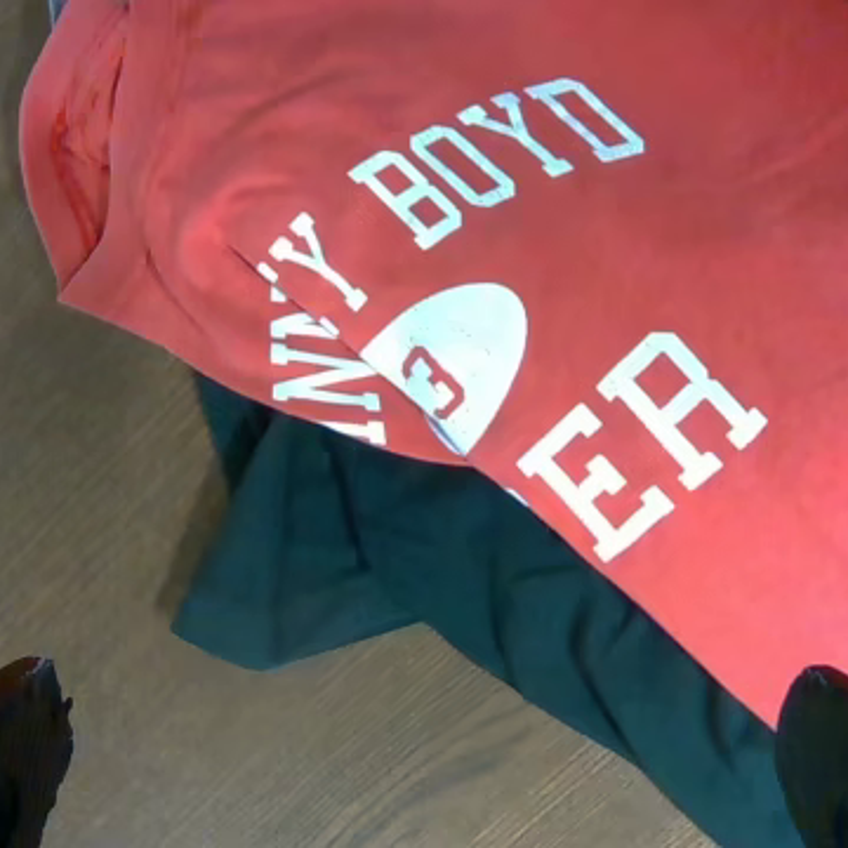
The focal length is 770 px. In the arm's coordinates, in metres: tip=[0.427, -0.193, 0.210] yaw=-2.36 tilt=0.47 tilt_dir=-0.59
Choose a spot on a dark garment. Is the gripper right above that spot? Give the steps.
Dark garment: pixel (429, 566)
Spot straight below the gripper: (475, 526)
Offset right in the picture ~ -0.018 m
Offset up in the picture ~ -0.016 m
Picture right, in the arm's axes = (cos(yaw), sin(yaw)) = (cos(-2.36), sin(-2.36)) = (-0.710, -0.704)
Picture up, in the arm's axes = (-sin(yaw), cos(yaw)) = (0.704, -0.710)
Move = offset right * picture right + offset up * picture up = -0.018 * (-0.710, -0.704) + (-0.016) * (0.704, -0.710) = (0.002, 0.024) m
Target = tip + move = (0.427, -0.193) + (0.002, 0.024) = (0.429, -0.169) m
Distance to move = sqrt(0.002**2 + 0.024**2) = 0.024 m
Lined up (within 0.02 m)? 0.024 >= 0.02, so no
